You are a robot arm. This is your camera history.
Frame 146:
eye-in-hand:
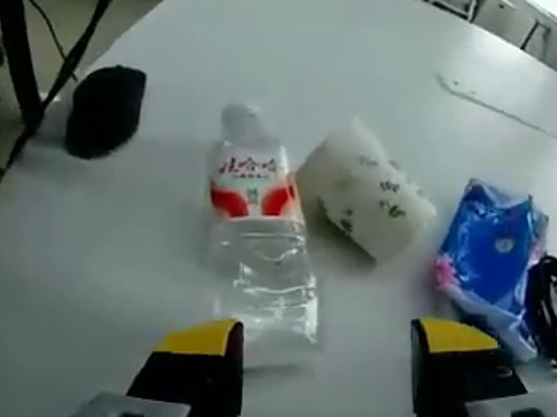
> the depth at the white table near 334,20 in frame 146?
50.3 cm
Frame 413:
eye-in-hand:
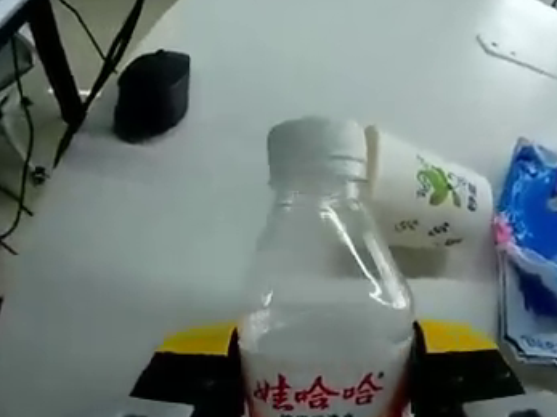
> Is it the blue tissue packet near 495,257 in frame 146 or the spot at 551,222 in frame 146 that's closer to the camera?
the blue tissue packet near 495,257 in frame 146
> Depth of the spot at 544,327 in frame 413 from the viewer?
16.6 cm
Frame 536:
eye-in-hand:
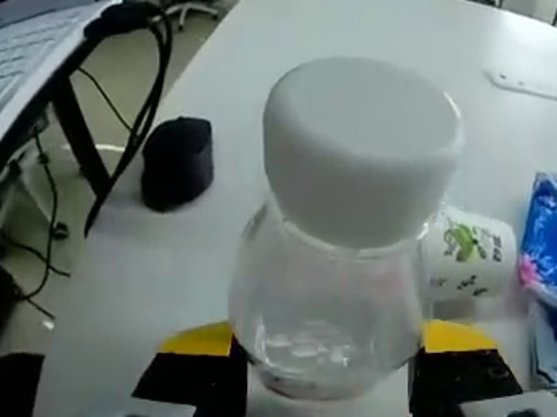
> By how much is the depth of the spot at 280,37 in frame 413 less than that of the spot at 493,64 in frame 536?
11.5 cm
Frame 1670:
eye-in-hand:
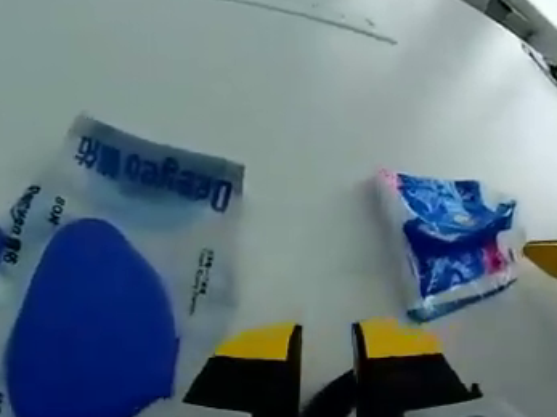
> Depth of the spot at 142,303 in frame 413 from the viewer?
18.0 cm
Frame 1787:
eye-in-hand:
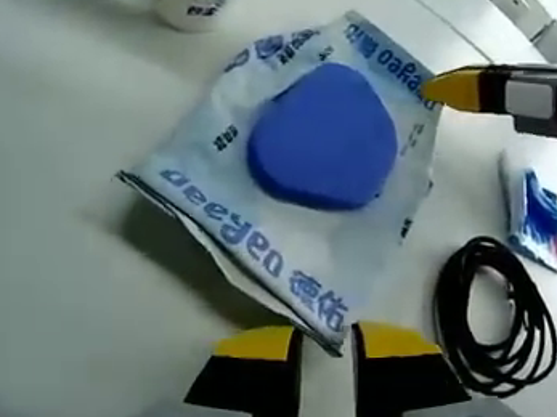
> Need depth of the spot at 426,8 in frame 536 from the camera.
64.5 cm
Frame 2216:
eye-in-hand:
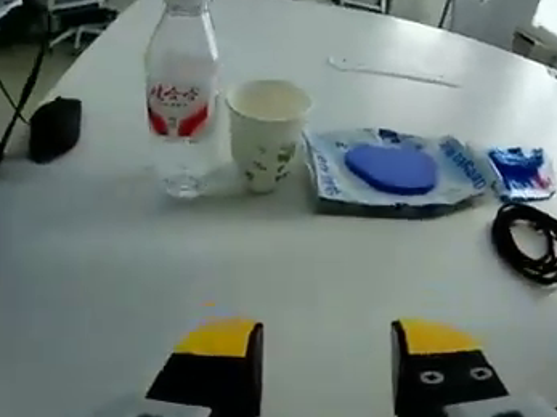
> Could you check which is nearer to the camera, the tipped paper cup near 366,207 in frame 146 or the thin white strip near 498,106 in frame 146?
the tipped paper cup
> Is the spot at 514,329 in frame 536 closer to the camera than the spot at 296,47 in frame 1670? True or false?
true
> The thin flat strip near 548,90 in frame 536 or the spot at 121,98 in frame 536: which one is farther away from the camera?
the spot at 121,98 in frame 536
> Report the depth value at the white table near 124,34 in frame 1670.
23.4 cm
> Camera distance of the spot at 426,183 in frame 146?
29.3 cm
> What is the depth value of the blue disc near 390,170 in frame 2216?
32.8 cm
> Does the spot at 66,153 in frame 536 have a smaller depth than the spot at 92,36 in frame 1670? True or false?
false
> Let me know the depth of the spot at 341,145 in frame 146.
19.7 cm
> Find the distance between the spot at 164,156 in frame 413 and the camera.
23.7 cm
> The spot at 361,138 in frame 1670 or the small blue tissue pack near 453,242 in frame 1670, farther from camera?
the spot at 361,138 in frame 1670
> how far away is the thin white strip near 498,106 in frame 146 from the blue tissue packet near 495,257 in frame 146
37.4 cm
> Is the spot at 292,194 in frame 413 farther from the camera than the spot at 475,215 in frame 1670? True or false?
false
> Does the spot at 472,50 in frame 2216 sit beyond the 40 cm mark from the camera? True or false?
true
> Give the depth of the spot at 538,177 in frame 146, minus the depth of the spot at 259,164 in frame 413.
11.7 cm
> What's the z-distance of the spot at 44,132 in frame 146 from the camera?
23.0 cm
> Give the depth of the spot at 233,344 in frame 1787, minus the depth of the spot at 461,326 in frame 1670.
-10.1 cm
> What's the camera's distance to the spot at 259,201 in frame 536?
26.4 cm
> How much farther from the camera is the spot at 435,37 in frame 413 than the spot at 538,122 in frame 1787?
23.4 cm
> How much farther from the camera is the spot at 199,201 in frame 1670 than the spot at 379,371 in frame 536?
8.9 cm
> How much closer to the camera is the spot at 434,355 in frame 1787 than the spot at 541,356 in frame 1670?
13.1 cm
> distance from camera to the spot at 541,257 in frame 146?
22.1 cm
